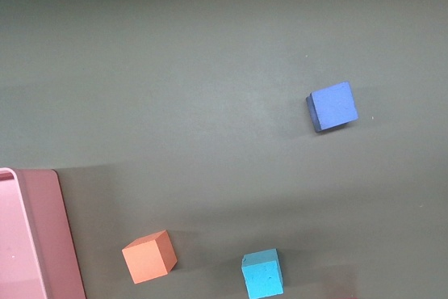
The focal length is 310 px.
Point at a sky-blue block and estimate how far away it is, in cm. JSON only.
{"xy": [261, 266], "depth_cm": 50.3}
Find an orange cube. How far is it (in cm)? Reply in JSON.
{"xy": [149, 256], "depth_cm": 50.7}
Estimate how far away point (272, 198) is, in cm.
55.2
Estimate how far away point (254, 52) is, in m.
0.517
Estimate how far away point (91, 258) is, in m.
0.574
